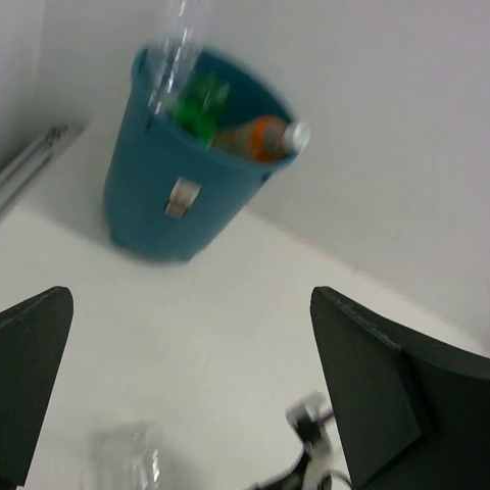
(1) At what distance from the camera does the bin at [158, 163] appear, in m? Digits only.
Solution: 0.478
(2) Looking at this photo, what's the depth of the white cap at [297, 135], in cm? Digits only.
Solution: 51.8
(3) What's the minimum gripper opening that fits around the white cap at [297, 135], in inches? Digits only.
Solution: 1.3
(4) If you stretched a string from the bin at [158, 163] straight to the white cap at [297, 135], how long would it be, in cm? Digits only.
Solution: 18.6
